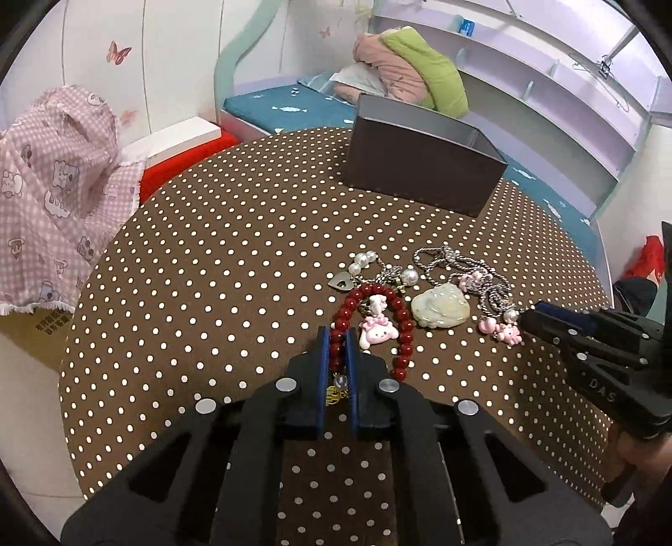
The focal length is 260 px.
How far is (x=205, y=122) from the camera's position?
37.88 inches

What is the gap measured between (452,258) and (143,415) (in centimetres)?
22.7

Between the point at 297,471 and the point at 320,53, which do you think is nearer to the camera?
the point at 297,471

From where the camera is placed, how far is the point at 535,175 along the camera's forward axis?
1155 mm

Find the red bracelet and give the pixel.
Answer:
[403,332]

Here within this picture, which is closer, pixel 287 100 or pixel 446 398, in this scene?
pixel 446 398

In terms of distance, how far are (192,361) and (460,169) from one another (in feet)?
0.793

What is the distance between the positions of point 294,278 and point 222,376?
0.073m

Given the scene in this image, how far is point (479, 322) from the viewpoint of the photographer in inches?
6.08

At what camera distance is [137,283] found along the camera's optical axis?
134mm

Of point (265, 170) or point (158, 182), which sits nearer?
point (265, 170)

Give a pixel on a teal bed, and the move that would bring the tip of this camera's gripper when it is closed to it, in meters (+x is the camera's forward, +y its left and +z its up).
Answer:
(290, 107), offset (0.913, 0.219, 0.811)

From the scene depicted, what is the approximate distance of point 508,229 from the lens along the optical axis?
9.22 inches

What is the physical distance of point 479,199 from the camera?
214 millimetres

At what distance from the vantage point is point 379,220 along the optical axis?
202 millimetres

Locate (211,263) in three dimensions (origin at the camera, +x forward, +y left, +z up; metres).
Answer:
(0.154, 0.081, 0.005)

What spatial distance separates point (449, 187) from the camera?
0.210 metres

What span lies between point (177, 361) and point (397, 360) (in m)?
0.119

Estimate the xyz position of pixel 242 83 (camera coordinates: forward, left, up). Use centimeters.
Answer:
(107.0, 51.3, 102.0)
